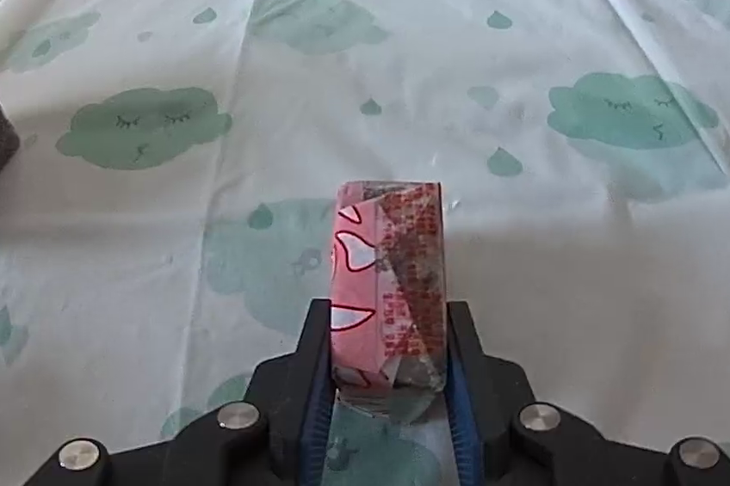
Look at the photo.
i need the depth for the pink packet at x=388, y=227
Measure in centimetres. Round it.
11 centimetres
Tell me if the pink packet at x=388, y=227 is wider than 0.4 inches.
yes
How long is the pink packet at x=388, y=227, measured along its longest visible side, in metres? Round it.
0.05 metres
